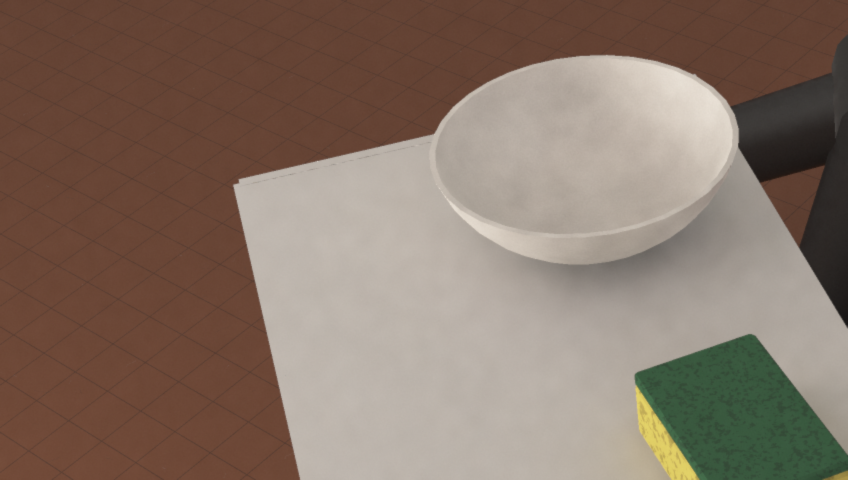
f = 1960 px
camera to the bowl near (585, 156) distance pls
(Unit: meters) Leave out the unit. 1.039
camera to point (324, 209) distance pls
(Unit: meters) Leave out the unit. 1.043
camera to point (366, 158) distance pls
(Unit: meters) Leave out the unit. 1.075
camera to point (233, 295) distance pls
(Unit: meters) Leave out the unit. 1.992
camera to point (80, 386) distance pls
(Unit: meters) Leave out the unit. 1.912
camera to point (111, 396) distance pls
(Unit: meters) Leave out the unit. 1.894
depth of point (349, 459)
(Unit: meters) Leave out the unit. 0.892
